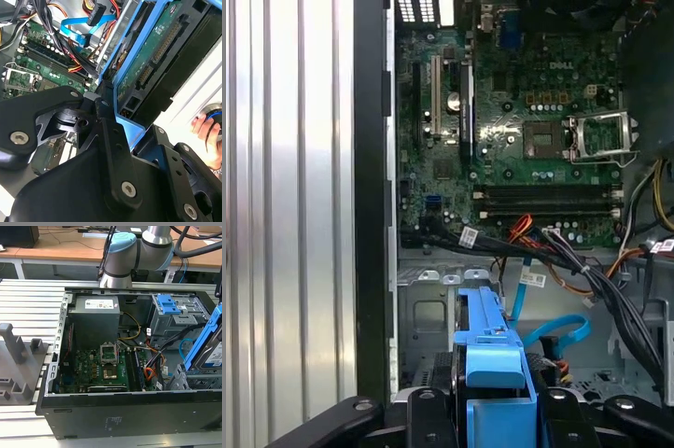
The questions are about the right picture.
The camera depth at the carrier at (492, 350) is 12 cm.
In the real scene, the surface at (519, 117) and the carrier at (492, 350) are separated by 34 cm, point to point.
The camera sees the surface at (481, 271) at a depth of 26 cm.
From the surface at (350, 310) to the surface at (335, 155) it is 18 cm.
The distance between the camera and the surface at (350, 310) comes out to 43 cm.
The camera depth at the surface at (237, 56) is 44 cm.
